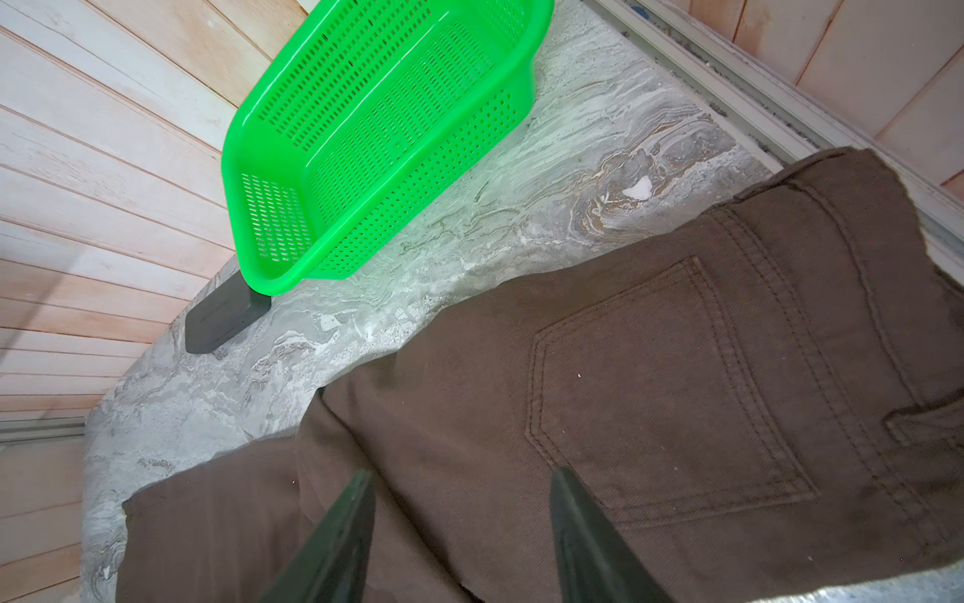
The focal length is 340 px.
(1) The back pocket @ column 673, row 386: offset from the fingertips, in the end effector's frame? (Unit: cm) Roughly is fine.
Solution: right: 13, down: 4, forward: 9
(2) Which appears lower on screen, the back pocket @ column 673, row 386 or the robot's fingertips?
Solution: the robot's fingertips
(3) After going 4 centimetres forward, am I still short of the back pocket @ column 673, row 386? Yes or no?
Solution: yes
